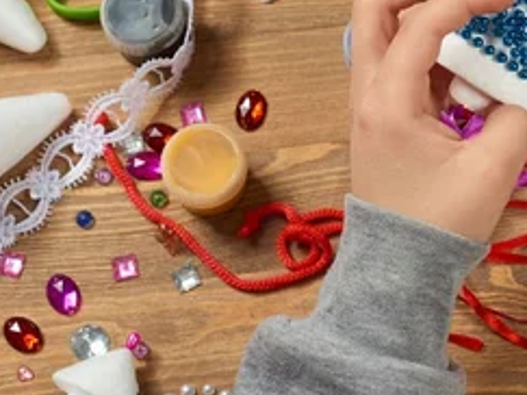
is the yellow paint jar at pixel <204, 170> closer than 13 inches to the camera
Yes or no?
No

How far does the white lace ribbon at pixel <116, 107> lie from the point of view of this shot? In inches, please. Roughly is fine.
~32 inches

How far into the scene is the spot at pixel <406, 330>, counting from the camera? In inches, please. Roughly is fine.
~27 inches

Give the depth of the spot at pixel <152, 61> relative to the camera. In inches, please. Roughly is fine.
~31 inches

